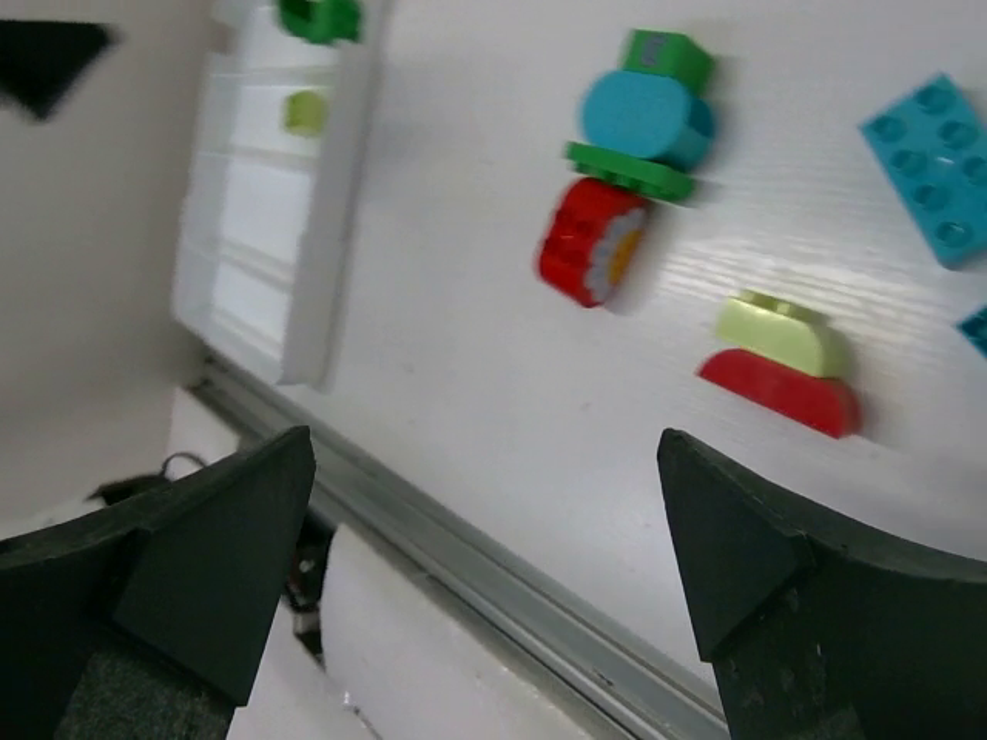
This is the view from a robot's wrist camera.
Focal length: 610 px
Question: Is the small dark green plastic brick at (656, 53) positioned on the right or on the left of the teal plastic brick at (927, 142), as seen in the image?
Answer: left

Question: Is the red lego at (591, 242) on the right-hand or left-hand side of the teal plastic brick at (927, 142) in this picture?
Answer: left

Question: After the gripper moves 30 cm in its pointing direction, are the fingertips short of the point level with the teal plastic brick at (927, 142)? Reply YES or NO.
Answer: NO

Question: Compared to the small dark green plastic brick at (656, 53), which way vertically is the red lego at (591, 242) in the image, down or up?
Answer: down

